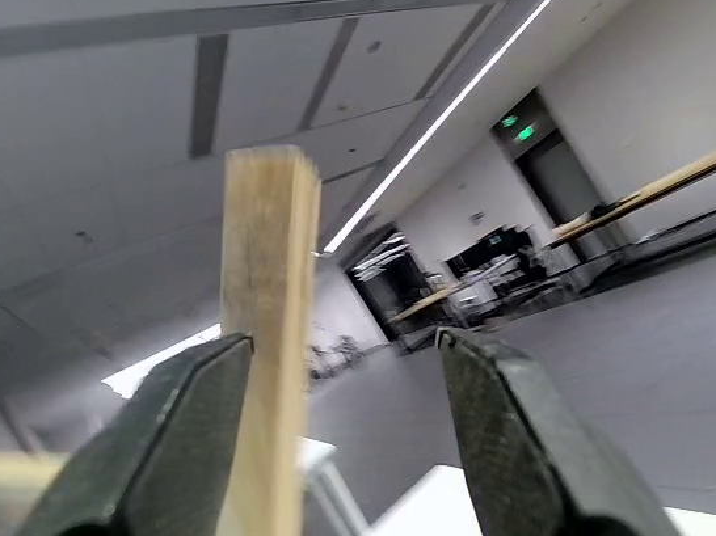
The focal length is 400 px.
Q1. Quick one: depth of point (198, 444)? Report lengths in cm. Round it.
A1. 7

Q2. Give me the depth of point (295, 283). Report lengths in cm. Round it.
A2. 13

Q3. How far does the camera sit from point (466, 397)? Report lengths in cm. Round it.
A3. 8

Q4. Need the closer of point (493, 405) and point (261, 224) to the camera.
A4. point (493, 405)

Q5. depth from camera for point (185, 450)
Report lengths in cm. Round it.
A5. 6

Q6. Let me check the distance from point (493, 405) to point (295, 283). Report lengths in cm. Round it.
A6. 8

